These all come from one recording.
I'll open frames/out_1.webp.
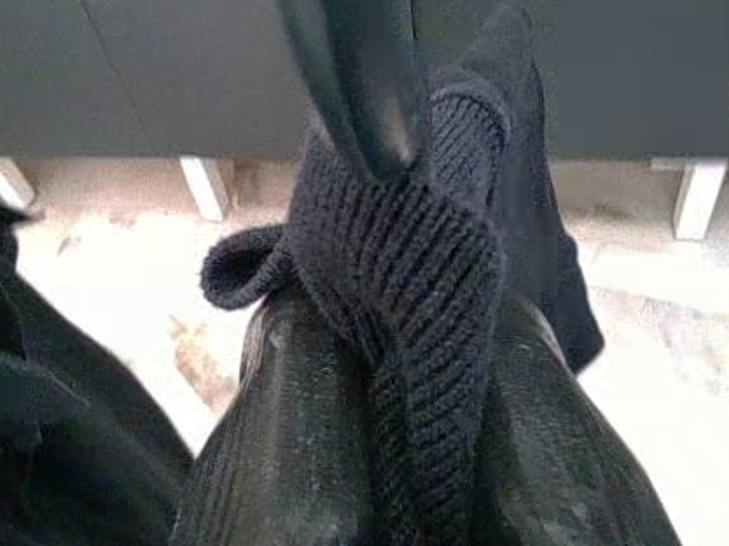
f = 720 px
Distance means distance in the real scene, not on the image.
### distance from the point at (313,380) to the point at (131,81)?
85.5 centimeters

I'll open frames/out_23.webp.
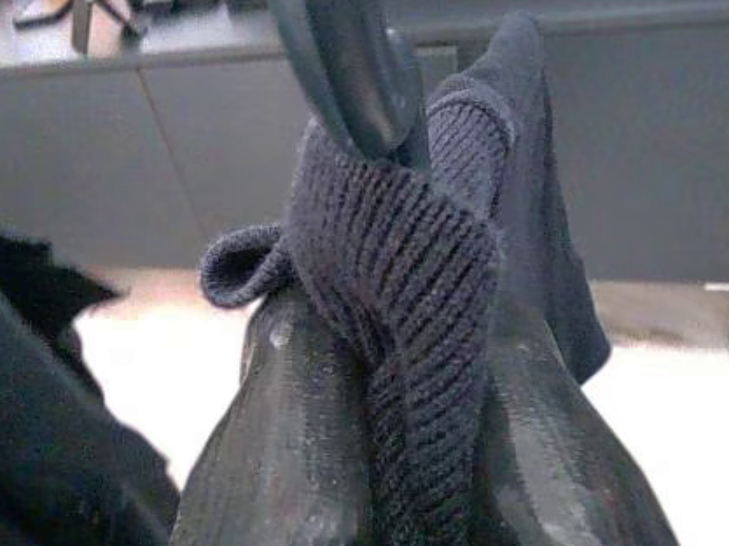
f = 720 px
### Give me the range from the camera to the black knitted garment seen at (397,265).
6.0 centimeters

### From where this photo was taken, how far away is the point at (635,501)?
5.8 centimeters

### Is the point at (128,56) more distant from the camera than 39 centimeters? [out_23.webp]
Yes

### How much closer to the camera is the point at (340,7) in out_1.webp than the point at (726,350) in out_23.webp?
91.5 centimeters

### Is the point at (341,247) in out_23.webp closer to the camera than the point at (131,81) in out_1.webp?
Yes

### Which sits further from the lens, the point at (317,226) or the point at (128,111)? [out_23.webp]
The point at (128,111)

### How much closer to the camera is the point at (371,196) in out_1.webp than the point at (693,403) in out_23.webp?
86.6 centimeters

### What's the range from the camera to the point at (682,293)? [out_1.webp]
91.1 centimeters

